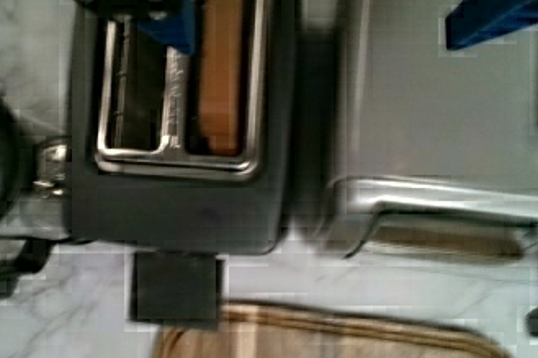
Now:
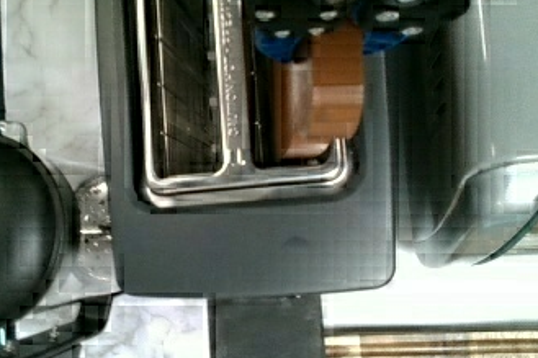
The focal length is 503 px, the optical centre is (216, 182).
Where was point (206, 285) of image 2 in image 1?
[135, 235]
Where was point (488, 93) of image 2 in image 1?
[356, 125]
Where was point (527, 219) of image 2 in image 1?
[369, 220]
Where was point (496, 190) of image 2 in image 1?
[350, 195]
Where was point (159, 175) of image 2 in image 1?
[108, 145]
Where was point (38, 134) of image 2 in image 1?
[10, 90]
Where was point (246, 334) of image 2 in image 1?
[159, 283]
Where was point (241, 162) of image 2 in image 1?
[175, 146]
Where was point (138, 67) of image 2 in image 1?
[107, 55]
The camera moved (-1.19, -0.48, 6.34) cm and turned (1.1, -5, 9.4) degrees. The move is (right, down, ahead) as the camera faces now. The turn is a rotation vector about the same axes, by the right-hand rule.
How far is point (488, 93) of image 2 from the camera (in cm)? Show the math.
In image 1: (356, 125)
Lens distortion: small
Corrected for the turn = (356, 125) rotated by (-1.1, 5, -9.4) degrees = (393, 107)
Shift in x = 393 − 488 = -95 px
Pixels from centre = 393 − 216 = 177 px
Depth = (focal length × move right − pixels from centre × move ahead) ÷ shift = (503 × (-1.19) − 177 × 6.34) ÷ (-95) = (-598.57 − 1122.18) ÷ (-95) = -1720.75 ÷ (-95) = 18.1 cm
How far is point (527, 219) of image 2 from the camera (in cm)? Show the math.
In image 1: (369, 220)
Lens distortion: small
Corrected for the turn = (369, 220) rotated by (-1.1, 5, -9.4) degrees = (424, 201)
Shift in x = 424 − 527 = -103 px
Pixels from centre = 424 − 216 = 208 px
Depth = (focal length × move right − pixels from centre × move ahead) ÷ shift = (503 × (-1.19) − 208 × 6.34) ÷ (-103) = (-598.57 − 1318.72) ÷ (-103) = -1917.29 ÷ (-103) = 18.6 cm
